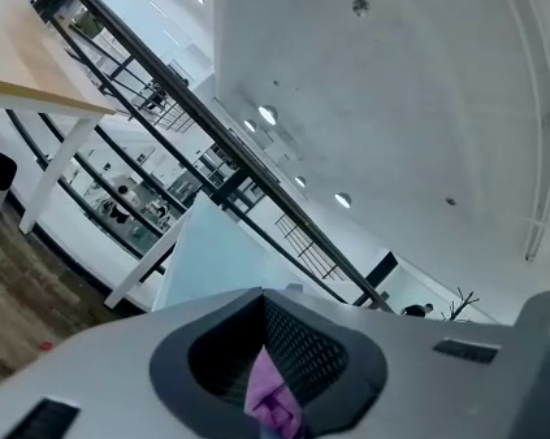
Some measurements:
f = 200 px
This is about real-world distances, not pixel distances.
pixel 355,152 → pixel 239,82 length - 3.76 m
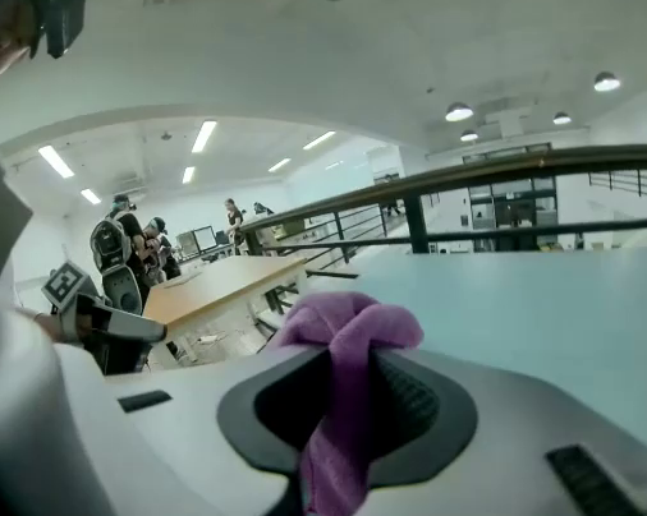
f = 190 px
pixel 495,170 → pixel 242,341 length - 2.20 m
